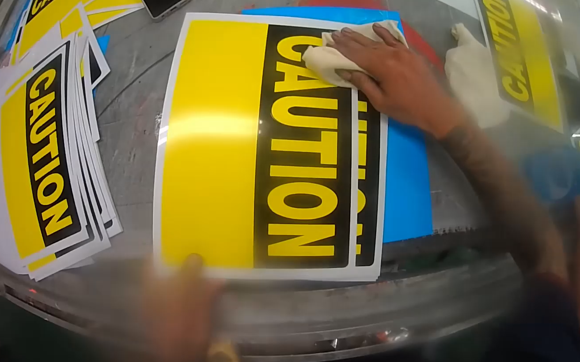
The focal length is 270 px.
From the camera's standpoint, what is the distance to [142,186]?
1.089 ft

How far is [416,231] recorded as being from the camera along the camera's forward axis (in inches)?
13.15

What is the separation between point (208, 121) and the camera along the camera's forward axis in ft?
1.031

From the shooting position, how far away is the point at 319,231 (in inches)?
12.71

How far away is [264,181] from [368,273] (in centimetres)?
17.5

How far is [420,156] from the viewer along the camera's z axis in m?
0.339

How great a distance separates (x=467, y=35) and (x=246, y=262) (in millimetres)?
471

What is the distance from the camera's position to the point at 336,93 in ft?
1.098

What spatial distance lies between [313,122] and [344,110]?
0.044 meters

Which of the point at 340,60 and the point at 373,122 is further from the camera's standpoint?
the point at 373,122

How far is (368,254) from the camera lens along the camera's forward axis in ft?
1.073

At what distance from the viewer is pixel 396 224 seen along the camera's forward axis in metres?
0.332

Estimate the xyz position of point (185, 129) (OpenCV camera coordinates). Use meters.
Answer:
(-0.128, -0.061, 0.307)

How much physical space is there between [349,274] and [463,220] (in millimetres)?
189

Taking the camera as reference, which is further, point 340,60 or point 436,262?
point 436,262

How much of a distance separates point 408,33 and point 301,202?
31.0cm

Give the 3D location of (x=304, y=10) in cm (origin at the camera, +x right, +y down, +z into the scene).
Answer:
(1.6, -25.2, 34.5)

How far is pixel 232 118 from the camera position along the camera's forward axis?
32.1 centimetres

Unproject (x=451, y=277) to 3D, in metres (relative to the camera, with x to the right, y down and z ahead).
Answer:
(0.233, 0.147, 0.331)

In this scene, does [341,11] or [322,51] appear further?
[341,11]

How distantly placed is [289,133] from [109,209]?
276 millimetres
